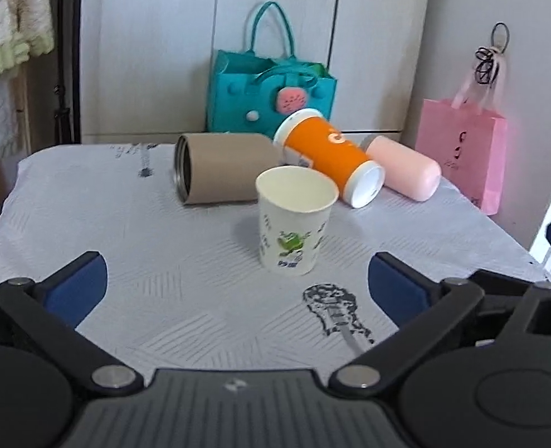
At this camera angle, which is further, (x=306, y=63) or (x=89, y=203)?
(x=306, y=63)

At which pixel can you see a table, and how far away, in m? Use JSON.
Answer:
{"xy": [172, 288], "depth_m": 0.335}

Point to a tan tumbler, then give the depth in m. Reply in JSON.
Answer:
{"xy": [222, 168], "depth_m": 0.418}

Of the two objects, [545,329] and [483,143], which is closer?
[545,329]

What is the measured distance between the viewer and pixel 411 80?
4.247 feet

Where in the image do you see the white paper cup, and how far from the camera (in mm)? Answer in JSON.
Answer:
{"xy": [296, 225], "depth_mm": 334}

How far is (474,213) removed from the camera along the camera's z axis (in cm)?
54.7

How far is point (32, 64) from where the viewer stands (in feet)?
3.25

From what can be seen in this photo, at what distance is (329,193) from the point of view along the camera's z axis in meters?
0.35

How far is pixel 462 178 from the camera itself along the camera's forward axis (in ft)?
3.42

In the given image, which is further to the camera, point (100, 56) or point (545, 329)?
point (100, 56)

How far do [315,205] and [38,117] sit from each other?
3.692 feet

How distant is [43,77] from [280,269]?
3.738 ft

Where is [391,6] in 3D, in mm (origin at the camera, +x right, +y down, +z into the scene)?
(373, -646, 1118)

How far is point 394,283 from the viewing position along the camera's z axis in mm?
127

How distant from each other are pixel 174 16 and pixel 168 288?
32.62 inches

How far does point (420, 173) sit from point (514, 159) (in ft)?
1.99

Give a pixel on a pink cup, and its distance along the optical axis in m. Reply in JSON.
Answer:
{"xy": [403, 168], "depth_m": 0.532}

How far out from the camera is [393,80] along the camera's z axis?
126.5cm

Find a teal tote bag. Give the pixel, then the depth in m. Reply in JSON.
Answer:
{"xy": [269, 92], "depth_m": 0.907}

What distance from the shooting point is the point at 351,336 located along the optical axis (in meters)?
0.32

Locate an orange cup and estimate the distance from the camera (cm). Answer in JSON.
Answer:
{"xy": [330, 158], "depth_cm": 49.5}

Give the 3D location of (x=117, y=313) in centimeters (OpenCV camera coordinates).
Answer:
(-11.8, 7.1, 29.7)
